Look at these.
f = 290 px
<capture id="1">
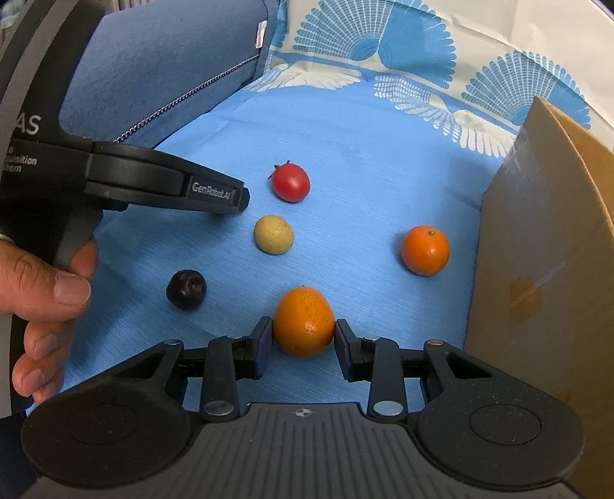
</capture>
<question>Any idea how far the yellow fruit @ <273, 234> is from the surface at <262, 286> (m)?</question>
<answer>About 0.037 m apart.</answer>
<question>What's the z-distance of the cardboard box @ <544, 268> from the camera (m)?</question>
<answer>I'd estimate 0.116 m.</answer>
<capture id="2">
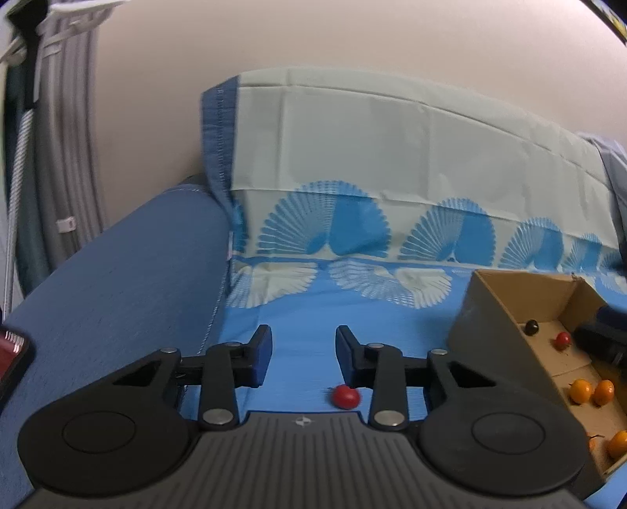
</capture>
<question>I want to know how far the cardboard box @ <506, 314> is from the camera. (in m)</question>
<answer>0.287 m, roughly.</answer>
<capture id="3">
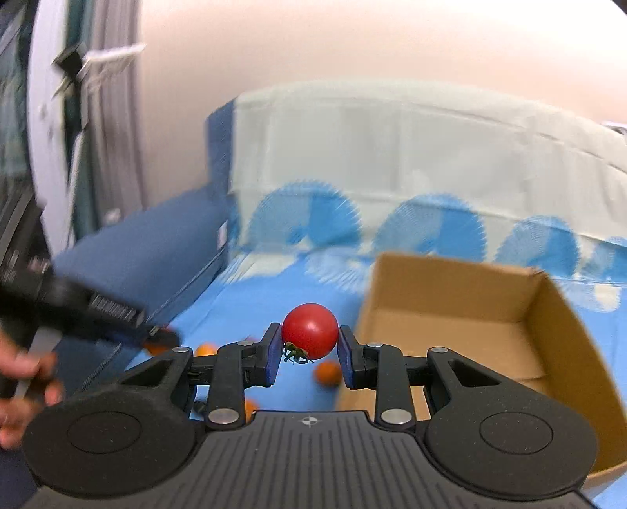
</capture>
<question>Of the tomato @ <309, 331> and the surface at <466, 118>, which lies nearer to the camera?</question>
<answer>The nearer one is the tomato @ <309, 331>.</answer>
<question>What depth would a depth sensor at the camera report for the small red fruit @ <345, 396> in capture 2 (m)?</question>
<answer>Close to 0.318 m.</answer>
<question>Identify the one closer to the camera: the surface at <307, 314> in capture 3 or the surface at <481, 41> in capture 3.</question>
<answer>Should be the surface at <307, 314> in capture 3.</answer>
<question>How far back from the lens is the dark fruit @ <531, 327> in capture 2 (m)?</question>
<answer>Approximately 0.387 m.</answer>
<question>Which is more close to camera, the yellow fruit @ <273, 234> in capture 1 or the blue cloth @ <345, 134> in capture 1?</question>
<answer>The yellow fruit sits closer.</answer>
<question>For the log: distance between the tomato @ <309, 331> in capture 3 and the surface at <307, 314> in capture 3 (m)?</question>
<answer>approx 0.010 m</answer>
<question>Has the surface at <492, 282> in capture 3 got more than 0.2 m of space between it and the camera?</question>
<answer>yes</answer>
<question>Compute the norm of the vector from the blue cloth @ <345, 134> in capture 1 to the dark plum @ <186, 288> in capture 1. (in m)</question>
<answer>Roughly 0.241 m in a straight line.</answer>
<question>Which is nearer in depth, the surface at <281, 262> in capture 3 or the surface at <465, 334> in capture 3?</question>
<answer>Closer: the surface at <465, 334> in capture 3</answer>
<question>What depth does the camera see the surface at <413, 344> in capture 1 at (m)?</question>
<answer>0.182 m from the camera.</answer>
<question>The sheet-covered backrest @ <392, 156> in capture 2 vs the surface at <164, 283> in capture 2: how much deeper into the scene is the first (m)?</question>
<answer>The sheet-covered backrest @ <392, 156> in capture 2 sits 0.266 m further back.</answer>
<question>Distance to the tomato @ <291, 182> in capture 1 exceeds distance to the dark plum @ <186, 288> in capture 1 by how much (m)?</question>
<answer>About 0.060 m further away.</answer>
